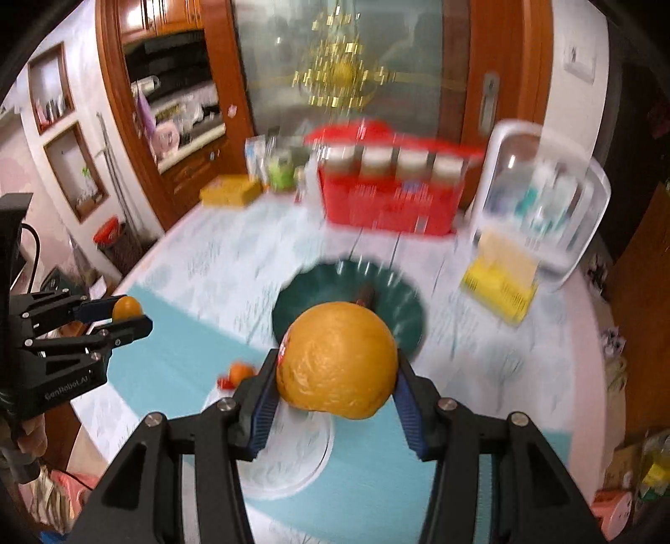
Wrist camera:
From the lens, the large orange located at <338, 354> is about 94 millimeters away.
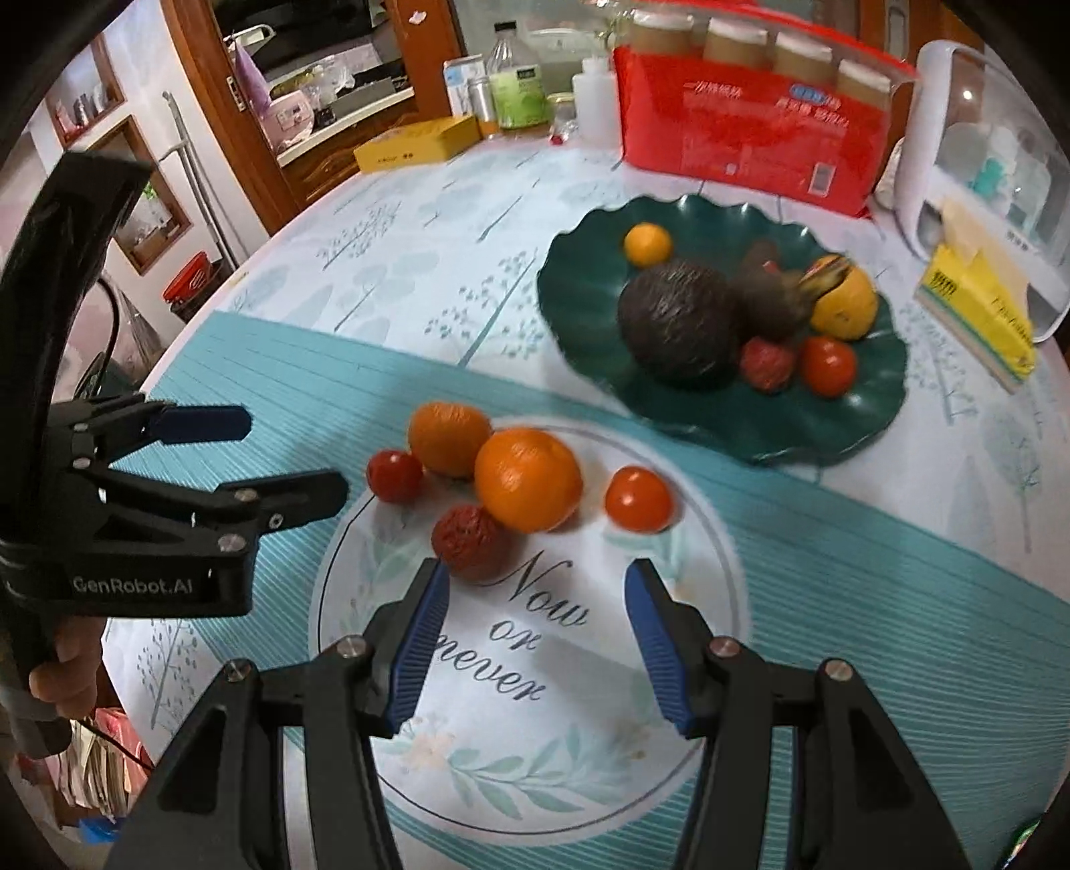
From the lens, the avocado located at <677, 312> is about 164 millimeters away.
